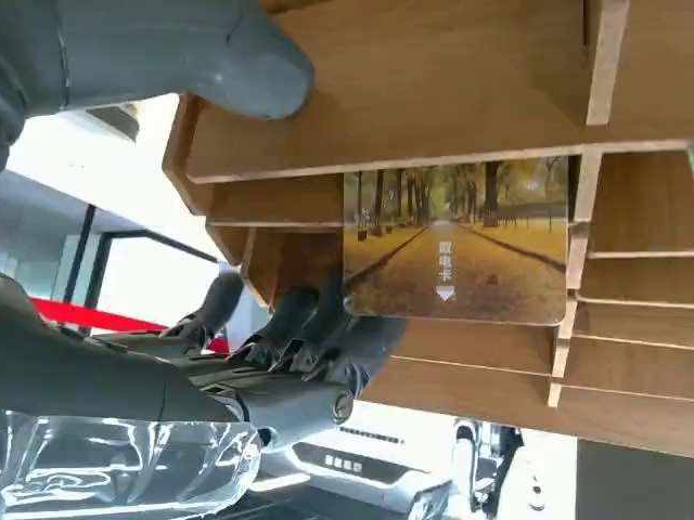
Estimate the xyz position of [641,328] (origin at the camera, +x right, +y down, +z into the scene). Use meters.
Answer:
(0.085, 0.020, 0.142)

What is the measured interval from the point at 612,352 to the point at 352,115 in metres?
0.122

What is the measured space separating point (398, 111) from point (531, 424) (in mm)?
142

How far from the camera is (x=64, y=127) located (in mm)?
237

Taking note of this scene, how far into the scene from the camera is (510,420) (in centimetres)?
19.4

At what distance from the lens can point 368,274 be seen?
0.437ft

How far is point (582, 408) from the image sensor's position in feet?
0.609

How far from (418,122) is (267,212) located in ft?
0.183

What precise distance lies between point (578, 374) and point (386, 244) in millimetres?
89

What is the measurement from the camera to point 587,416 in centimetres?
18.5

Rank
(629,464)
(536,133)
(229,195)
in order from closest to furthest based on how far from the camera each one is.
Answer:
(536,133) < (229,195) < (629,464)

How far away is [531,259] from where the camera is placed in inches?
4.63

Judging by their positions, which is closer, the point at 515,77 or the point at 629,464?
the point at 515,77

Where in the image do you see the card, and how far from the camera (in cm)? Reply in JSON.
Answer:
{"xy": [458, 241], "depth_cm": 12.4}

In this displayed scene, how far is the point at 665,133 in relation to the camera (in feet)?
0.280

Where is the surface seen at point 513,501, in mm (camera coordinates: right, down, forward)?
(631, 921, 1827)

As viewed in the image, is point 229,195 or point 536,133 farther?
point 229,195

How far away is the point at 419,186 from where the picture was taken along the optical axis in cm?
12.8
